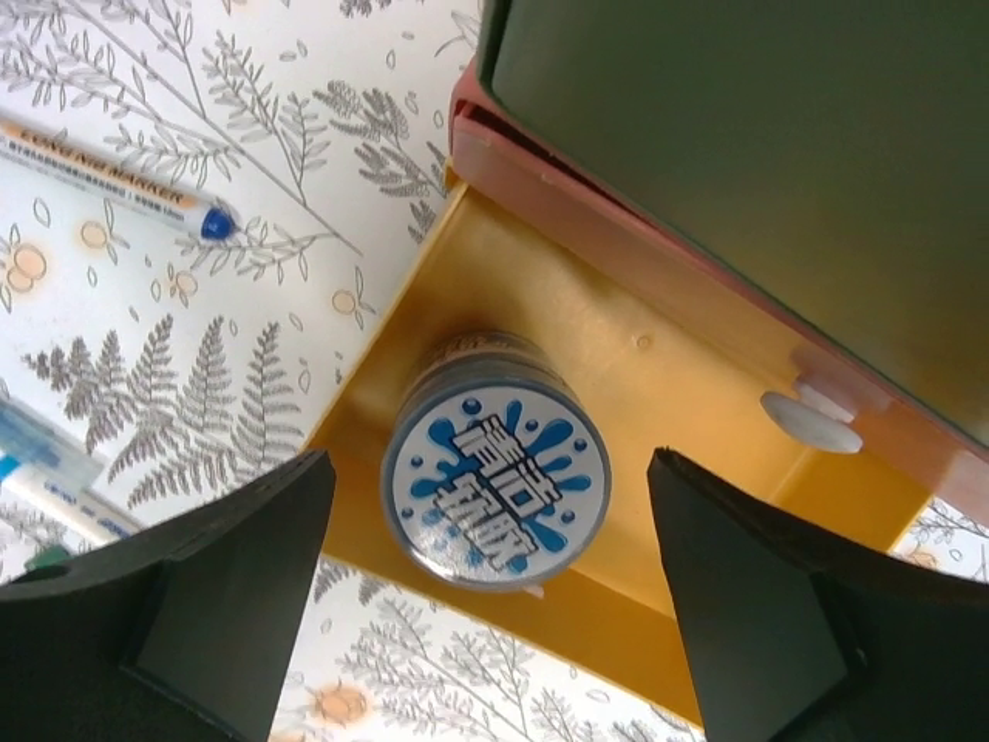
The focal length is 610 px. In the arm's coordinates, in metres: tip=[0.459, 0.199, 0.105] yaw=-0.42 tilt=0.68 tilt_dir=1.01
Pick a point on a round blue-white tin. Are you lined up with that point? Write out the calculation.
Round blue-white tin: pixel (496, 470)
Where the gripper would land, going straight down: (483, 436)
Offset right in the picture ≈ 0.004 m
Offset up in the picture ≈ -0.010 m
Picture right, in the arm's axes = (cos(yaw), sin(yaw)) = (cos(-0.42), sin(-0.42)) = (0.913, -0.408)
Picture up, in the arm's axes = (-sin(yaw), cos(yaw)) = (0.408, 0.913)
Move = offset right × picture right + offset up × picture up = 0.004 × (0.913, -0.408) + (-0.010) × (0.408, 0.913) = (0.000, -0.011) m
Target = tip + move = (0.459, 0.199) + (0.000, -0.011) = (0.459, 0.188) m
Distance to move = √(0.000² + (-0.011)²) = 0.011 m
Lined up (within 0.02 m)? 0.011 < 0.02, so yes
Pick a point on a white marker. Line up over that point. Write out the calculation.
White marker: pixel (42, 153)
Where the gripper would land, going straight down: (483, 436)
Offset right in the picture ≈ -0.137 m
Offset up in the picture ≈ 0.080 m
Picture right, in the arm's axes = (cos(yaw), sin(yaw)) = (cos(-0.42), sin(-0.42)) = (0.913, -0.408)
Picture up, in the arm's axes = (-sin(yaw), cos(yaw)) = (0.408, 0.913)
Move = offset right × picture right + offset up × picture up = -0.137 × (0.913, -0.408) + 0.080 × (0.408, 0.913) = (-0.092, 0.129) m
Target = tip + move = (0.459, 0.199) + (-0.092, 0.129) = (0.367, 0.328) m
Distance to move = √((-0.092)² + 0.129²) = 0.158 m
Lined up before the move (within 0.02 m)? 0.158 ≥ 0.02, so no
